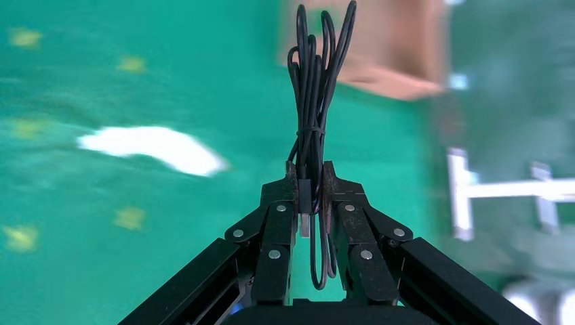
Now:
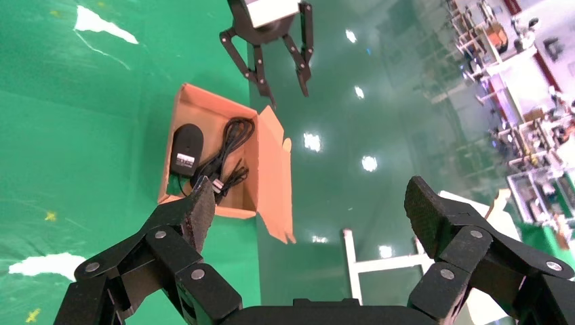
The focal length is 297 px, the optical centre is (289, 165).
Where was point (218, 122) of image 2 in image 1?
out of view
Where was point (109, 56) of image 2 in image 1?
out of view
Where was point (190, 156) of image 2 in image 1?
out of view
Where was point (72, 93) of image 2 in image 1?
out of view
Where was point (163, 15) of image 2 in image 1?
out of view
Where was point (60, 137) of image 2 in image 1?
out of view
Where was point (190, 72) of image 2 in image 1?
out of view
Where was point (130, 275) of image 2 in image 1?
on the gripper
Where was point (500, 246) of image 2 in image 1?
on the gripper
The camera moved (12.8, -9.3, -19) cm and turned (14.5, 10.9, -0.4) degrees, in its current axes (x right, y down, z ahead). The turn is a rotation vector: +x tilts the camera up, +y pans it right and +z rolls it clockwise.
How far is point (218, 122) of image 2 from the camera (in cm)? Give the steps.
In image 1: out of view, so can't triangulate
Depth ≈ 63.4 cm
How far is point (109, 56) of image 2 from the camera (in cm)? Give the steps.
In image 1: out of view, so can't triangulate
Depth ≈ 53.1 cm
